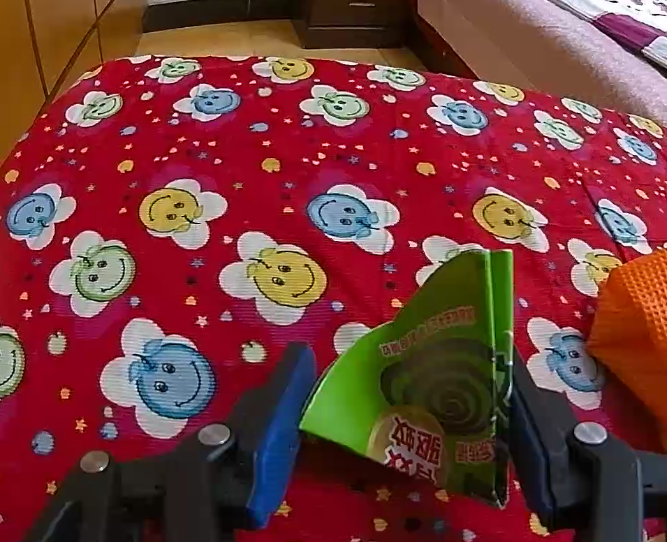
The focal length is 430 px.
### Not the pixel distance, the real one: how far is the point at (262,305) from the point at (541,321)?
about 10.5 centimetres

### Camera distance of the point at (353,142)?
about 21.0 centimetres

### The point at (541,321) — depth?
about 15.2 centimetres

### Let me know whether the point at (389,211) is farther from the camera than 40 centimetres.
no

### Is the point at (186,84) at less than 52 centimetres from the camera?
yes

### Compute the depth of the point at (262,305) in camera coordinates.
about 14.9 centimetres

